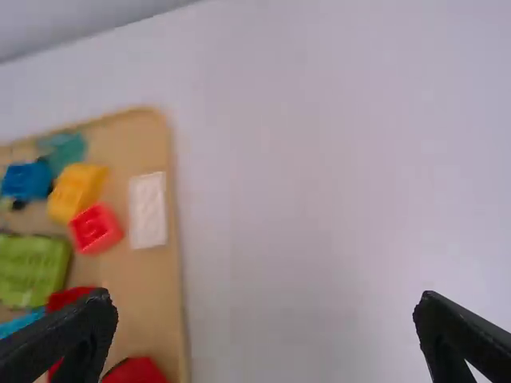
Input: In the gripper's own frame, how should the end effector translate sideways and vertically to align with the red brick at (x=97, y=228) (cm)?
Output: Shift 13.8 centimetres left and 6.6 centimetres down.
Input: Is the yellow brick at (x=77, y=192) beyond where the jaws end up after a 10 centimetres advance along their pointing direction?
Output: yes
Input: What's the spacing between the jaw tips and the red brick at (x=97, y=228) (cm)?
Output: Distance is 21.3 centimetres.
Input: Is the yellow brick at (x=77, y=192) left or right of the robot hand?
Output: Left, no doubt.
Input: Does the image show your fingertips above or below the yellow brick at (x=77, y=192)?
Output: In the image, the fingertips are below the yellow brick at (x=77, y=192).
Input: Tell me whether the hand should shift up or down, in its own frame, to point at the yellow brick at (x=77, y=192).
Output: Go down.
